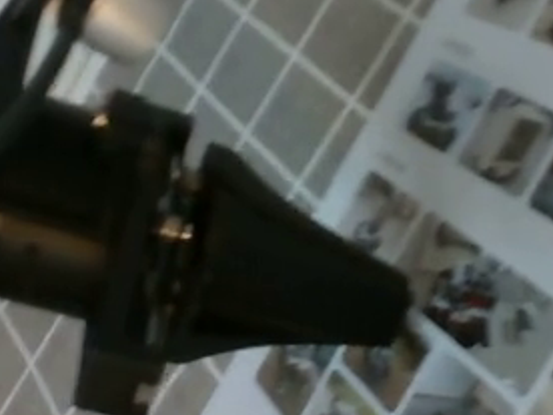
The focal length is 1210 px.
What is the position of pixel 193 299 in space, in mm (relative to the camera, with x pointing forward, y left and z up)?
(343, 24, -26)

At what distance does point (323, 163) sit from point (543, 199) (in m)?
0.115

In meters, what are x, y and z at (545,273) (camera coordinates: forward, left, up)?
(0.339, -0.076, -0.019)

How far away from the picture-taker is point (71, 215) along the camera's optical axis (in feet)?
1.073

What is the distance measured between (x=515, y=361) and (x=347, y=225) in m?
0.103

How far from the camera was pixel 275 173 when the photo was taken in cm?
46.9

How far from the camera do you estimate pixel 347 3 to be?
1.534ft

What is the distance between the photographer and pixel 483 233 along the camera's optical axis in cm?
36.5

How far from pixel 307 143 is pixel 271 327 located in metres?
0.120

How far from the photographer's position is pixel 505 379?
0.337 metres

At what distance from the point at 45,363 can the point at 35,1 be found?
275mm

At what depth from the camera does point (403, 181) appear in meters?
0.407

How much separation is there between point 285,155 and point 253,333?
0.125 m

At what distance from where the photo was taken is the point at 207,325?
355mm

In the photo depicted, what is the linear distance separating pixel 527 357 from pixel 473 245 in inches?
1.79

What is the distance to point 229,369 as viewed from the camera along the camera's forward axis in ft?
1.473

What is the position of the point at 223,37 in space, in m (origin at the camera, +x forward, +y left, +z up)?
(0.523, 0.023, 0.073)

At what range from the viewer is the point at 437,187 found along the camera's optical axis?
392 millimetres
